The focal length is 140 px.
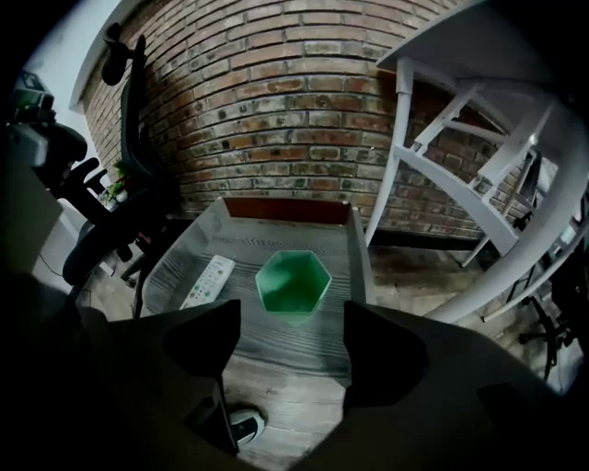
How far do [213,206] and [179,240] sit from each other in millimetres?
116

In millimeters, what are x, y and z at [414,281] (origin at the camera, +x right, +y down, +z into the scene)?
(574, 225, 519)

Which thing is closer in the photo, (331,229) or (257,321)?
(257,321)

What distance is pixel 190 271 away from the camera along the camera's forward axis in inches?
9.46

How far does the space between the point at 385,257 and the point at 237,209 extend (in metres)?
0.70

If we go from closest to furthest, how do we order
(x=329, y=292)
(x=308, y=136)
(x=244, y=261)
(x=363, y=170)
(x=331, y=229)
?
(x=329, y=292) → (x=244, y=261) → (x=331, y=229) → (x=308, y=136) → (x=363, y=170)

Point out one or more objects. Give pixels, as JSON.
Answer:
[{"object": "cup", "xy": [292, 282]}]

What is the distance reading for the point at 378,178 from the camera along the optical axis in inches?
18.37

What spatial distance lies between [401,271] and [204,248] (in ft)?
2.60

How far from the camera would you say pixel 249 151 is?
1.565 feet

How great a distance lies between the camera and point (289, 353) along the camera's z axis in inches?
5.69

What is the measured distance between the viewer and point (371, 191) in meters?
0.51

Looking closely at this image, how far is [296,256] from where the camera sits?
0.15m

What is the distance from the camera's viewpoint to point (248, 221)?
0.34 metres

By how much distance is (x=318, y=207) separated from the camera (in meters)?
0.29

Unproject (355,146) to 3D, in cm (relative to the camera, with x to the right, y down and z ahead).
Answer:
(21.5, -30.3, 41.0)

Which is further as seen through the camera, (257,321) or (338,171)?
(338,171)

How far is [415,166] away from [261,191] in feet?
1.80
